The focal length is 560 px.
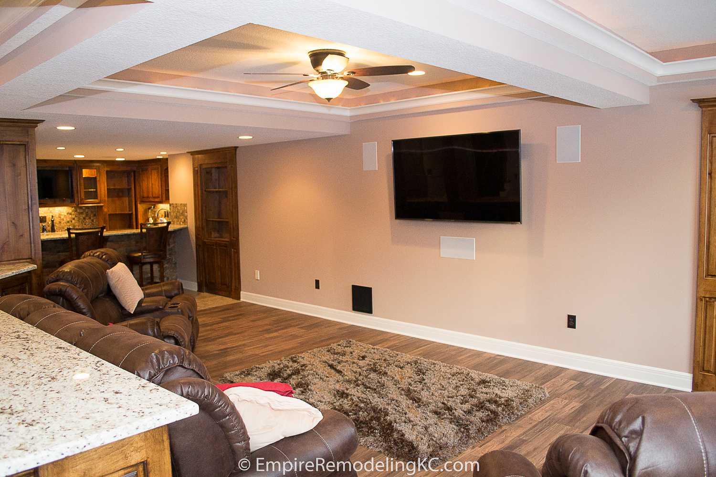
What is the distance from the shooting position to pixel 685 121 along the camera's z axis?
4.20 metres

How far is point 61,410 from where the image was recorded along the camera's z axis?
5.10ft

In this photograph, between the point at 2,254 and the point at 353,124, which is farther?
the point at 353,124

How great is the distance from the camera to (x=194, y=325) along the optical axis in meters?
5.29

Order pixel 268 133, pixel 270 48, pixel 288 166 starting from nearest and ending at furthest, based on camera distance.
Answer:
pixel 270 48 → pixel 268 133 → pixel 288 166

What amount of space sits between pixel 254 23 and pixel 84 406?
1369mm

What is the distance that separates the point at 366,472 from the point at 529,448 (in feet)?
3.32

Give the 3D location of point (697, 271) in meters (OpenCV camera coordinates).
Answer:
(2.54, 0.25, 4.21)

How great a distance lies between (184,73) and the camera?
4.84 metres

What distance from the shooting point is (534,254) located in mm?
5035

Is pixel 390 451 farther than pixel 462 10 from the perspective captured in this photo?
Yes

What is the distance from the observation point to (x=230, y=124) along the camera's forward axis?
5.26 meters

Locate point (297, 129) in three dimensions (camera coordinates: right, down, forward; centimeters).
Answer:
(-63, -114, 587)

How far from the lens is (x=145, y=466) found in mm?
1557

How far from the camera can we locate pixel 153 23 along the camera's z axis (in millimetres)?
2020

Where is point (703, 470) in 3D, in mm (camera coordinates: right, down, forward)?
(907, 608, 1479)

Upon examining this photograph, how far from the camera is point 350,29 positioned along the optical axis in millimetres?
2182

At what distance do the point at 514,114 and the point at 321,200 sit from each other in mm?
2639

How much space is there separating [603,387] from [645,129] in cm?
204

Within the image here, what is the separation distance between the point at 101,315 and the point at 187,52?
7.05ft

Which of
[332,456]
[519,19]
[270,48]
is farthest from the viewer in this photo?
[270,48]

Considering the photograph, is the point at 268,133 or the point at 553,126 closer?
the point at 553,126

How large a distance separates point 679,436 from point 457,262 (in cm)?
410
